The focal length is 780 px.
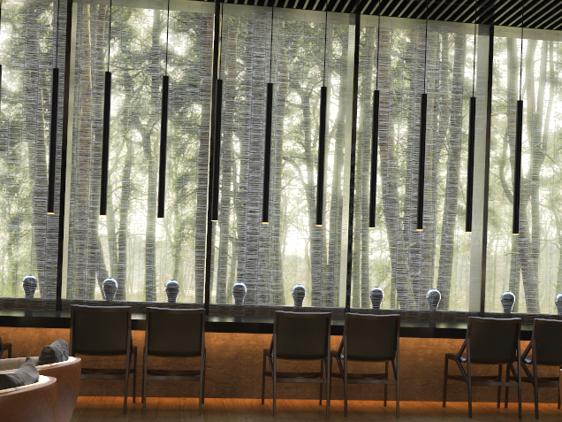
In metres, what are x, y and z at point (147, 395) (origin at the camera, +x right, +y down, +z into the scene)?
(-1.18, 1.62, 6.78)

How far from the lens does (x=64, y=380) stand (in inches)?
159

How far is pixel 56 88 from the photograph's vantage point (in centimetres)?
692

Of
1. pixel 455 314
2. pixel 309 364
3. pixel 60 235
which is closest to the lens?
pixel 309 364

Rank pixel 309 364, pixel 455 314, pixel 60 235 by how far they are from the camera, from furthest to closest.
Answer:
pixel 455 314 > pixel 60 235 > pixel 309 364

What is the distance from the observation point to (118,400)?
21.5 ft

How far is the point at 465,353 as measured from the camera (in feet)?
22.4

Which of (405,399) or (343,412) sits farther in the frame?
(405,399)

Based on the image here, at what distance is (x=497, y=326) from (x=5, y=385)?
4.36m

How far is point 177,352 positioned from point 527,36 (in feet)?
17.8

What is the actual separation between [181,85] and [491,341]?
13.6 ft

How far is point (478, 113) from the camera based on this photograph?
8896 millimetres

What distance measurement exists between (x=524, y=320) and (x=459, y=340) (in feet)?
5.76

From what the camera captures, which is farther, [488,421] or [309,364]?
[309,364]

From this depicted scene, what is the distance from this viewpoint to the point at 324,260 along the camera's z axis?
21.5 meters

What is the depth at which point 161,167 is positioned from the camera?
6980 millimetres

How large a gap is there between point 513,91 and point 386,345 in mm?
3838

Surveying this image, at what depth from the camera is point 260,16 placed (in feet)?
28.6

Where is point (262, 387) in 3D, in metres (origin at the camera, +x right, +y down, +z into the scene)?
(-0.16, 1.51, 6.61)

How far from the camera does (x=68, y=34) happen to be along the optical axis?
816 centimetres

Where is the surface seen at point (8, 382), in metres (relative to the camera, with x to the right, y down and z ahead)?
(-1.13, 0.71, 3.19)

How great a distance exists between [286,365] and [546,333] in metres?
2.26

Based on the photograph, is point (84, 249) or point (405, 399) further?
point (84, 249)
